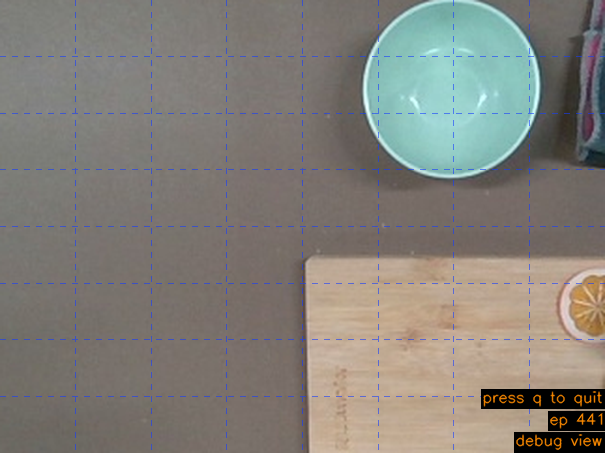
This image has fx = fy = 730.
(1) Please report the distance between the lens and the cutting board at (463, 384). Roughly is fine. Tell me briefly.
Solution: Close to 22 inches.
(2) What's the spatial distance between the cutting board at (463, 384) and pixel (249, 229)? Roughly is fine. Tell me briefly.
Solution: ~8 inches
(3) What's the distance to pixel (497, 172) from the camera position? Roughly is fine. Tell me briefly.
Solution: Approximately 22 inches.
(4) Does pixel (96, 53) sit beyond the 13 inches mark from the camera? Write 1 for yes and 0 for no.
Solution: 1
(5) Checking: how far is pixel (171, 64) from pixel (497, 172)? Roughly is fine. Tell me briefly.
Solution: About 10 inches.
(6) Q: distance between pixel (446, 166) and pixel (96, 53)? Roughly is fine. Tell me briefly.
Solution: The distance is about 11 inches.
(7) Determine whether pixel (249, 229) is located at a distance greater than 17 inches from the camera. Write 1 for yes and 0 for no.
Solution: 1
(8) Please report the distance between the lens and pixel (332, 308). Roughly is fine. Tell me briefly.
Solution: 22 inches.
